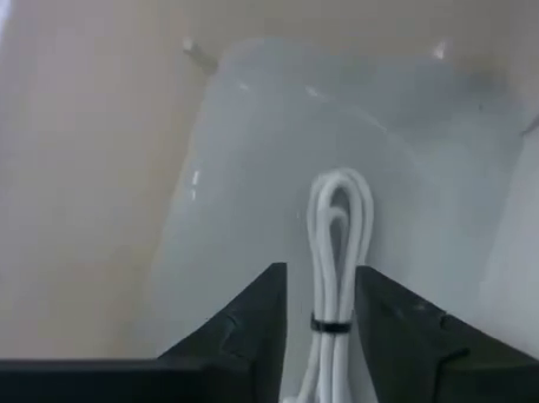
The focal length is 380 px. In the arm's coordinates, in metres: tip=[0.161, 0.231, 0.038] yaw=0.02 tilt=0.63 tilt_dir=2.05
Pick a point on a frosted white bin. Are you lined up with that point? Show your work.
Frosted white bin: at (83, 176)
Spot straight below the gripper: (337, 283)
Offset right in the picture ≈ -0.085 m
Offset up in the picture ≈ 0.038 m
Picture right, in the arm's axes = (cos(yaw), sin(yaw)) = (cos(0.02), sin(0.02)) = (1.000, 0.020)
Picture up, in the arm's axes = (-sin(yaw), cos(yaw)) = (-0.020, 1.000)
Move = offset right · picture right + offset up · picture up = -0.085 · (1.000, 0.020) + 0.038 · (-0.020, 1.000) = (-0.086, 0.036) m
Target = tip + move = (0.161, 0.231) + (-0.086, 0.036) = (0.075, 0.267) m
Distance to move = √((-0.086)² + 0.036²) = 0.093 m
Lined up (within 0.02 m)? 0.093 ≥ 0.02, so no
